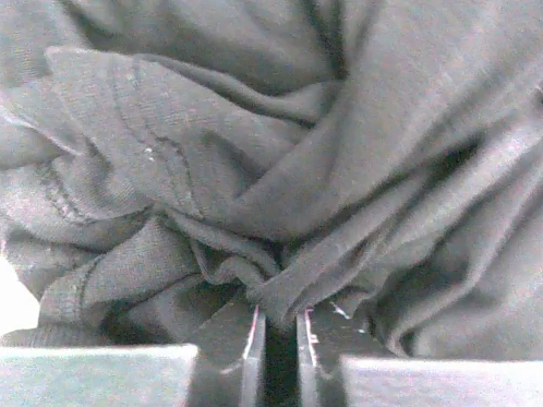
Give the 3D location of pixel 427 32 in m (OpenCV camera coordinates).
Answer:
(0.036, -0.039, 0.098)

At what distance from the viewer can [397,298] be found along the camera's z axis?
0.122m

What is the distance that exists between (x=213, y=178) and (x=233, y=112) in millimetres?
17

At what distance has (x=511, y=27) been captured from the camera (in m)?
0.098

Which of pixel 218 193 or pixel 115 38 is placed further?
pixel 115 38

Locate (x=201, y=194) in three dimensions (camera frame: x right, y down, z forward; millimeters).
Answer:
(-18, -2, 109)

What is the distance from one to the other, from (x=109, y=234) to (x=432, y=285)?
95 millimetres

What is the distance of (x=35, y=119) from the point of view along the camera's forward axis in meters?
0.124

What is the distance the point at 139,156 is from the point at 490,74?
0.088 metres

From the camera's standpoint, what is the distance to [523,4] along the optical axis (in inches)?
3.83

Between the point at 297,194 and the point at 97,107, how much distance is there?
57mm

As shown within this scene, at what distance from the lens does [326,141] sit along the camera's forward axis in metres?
0.104

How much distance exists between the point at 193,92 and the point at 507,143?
3.10 inches

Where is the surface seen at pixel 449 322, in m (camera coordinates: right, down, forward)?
(0.053, 0.035, 0.123)

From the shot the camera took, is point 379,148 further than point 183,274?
No

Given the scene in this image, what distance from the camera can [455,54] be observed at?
96 mm

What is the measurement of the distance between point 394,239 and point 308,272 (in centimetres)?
2.4

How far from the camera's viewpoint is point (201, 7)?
119mm

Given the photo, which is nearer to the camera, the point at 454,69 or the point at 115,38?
the point at 454,69

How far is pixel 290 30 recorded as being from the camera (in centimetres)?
11.8

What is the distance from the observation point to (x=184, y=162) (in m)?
0.109
